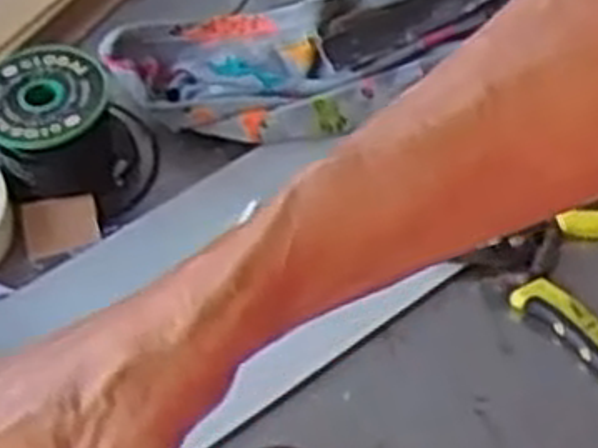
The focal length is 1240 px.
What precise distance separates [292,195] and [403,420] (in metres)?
0.25

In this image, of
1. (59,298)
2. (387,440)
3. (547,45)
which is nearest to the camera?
(547,45)

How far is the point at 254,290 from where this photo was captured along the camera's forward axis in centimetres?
39.7

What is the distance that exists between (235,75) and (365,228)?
0.35 metres

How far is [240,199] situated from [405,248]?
0.985 feet

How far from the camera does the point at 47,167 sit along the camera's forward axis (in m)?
0.69

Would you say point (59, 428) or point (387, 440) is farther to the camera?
point (387, 440)

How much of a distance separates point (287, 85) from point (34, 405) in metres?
0.34

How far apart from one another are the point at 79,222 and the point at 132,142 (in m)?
0.06

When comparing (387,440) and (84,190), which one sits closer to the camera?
(387,440)

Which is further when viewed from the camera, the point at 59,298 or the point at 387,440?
the point at 59,298

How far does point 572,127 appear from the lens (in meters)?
0.38

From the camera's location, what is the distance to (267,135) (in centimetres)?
70.6

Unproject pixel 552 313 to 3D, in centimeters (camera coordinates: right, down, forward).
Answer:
(12.9, 4.6, 63.0)

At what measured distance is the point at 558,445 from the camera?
601 millimetres

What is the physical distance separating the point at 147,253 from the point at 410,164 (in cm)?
32.5

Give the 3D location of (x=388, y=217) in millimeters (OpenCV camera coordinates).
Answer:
(29, -2, 393)

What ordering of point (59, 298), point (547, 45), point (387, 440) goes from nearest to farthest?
point (547, 45), point (387, 440), point (59, 298)

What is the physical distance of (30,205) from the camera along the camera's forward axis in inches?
27.28

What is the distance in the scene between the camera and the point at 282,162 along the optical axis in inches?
27.59

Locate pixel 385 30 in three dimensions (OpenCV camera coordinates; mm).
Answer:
(50, -113, 714)

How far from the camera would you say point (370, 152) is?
1.279 feet

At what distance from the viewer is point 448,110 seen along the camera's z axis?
38.5 cm
